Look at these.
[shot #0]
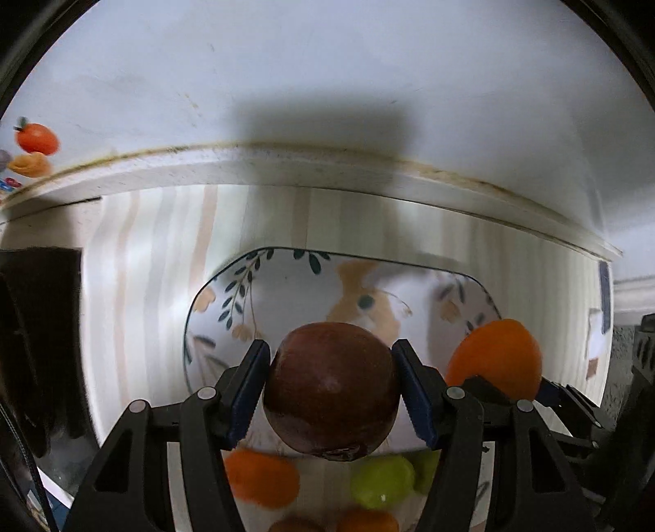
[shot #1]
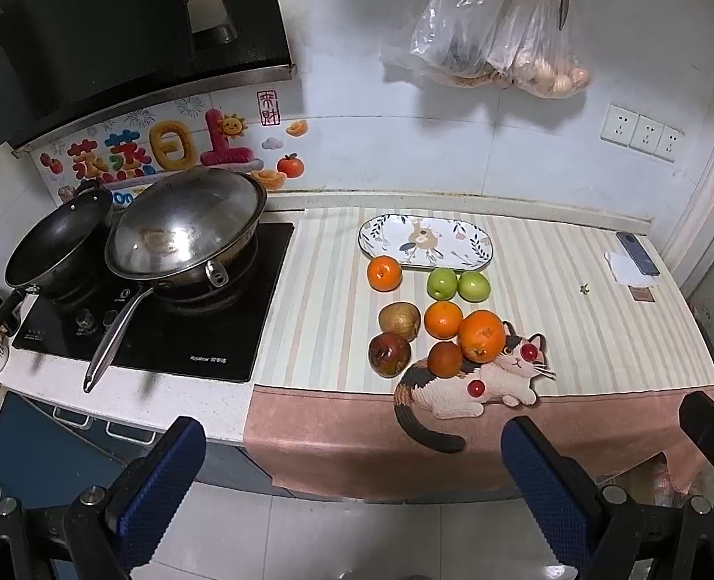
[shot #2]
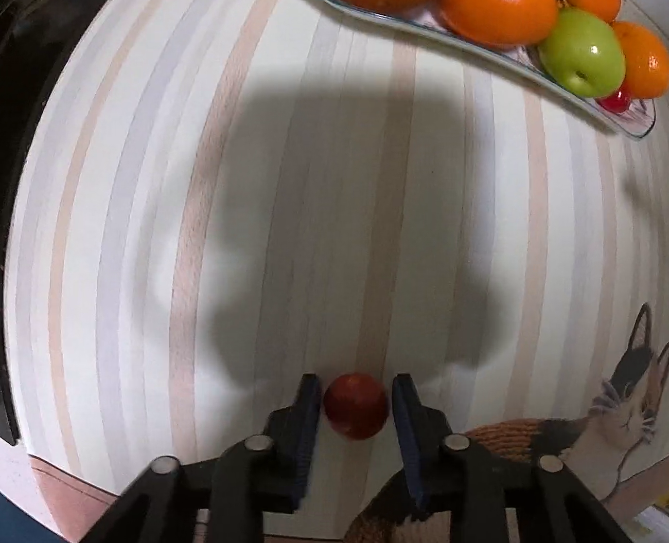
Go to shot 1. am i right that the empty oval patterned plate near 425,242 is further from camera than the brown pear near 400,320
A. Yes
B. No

A

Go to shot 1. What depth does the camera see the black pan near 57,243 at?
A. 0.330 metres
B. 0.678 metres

B

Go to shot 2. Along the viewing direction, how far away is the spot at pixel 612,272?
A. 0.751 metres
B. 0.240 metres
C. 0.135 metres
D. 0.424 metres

C

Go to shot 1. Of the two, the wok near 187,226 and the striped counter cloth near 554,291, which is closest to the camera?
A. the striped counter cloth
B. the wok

B

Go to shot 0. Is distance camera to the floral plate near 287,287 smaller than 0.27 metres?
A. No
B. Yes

B

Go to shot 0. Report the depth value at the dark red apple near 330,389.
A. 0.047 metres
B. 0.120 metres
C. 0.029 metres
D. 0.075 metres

D

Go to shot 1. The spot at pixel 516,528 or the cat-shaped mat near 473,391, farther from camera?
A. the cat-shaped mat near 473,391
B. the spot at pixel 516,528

B

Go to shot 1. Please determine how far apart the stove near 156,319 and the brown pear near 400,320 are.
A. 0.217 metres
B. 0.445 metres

B

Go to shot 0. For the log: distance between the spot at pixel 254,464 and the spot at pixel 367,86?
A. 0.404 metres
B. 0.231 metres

B

